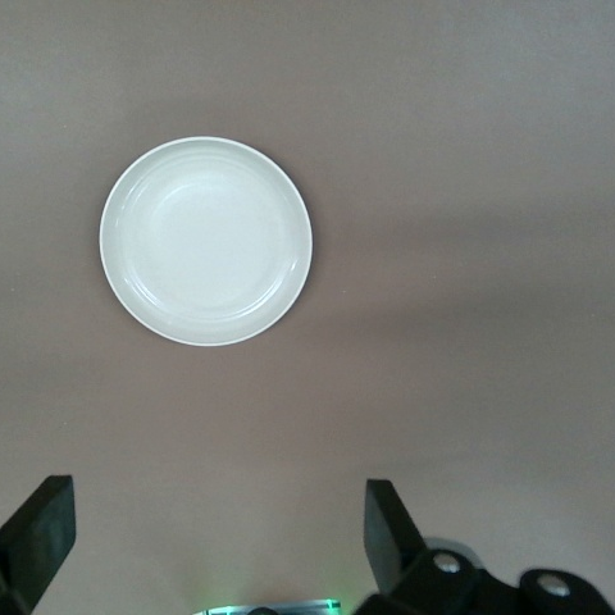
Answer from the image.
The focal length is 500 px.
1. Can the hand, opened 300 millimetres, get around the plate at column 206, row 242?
yep
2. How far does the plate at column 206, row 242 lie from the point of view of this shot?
Looks like 48.3 centimetres.
